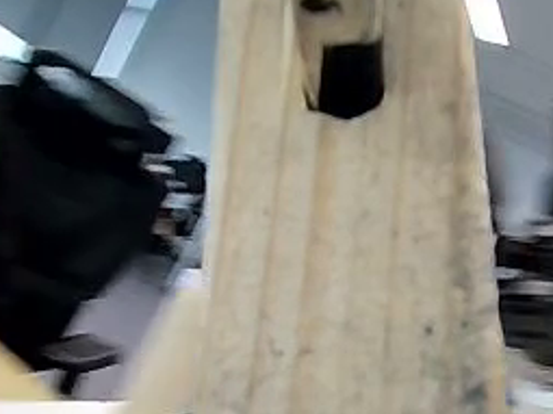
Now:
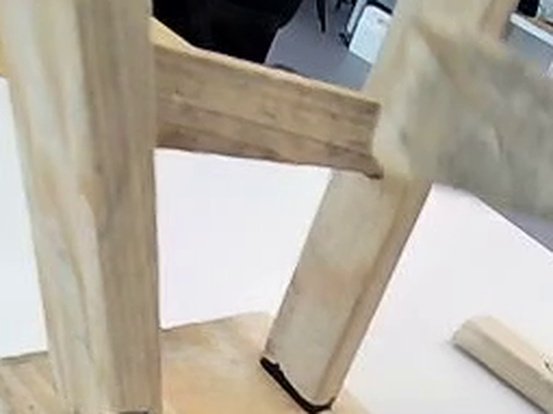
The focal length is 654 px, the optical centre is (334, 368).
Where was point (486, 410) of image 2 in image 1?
out of view
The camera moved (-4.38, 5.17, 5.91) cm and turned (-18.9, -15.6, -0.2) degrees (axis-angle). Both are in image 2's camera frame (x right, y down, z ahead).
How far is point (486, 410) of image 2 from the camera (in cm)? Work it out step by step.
Match in image 1: out of view, so can't triangulate
Estimated depth ~ 39.2 cm
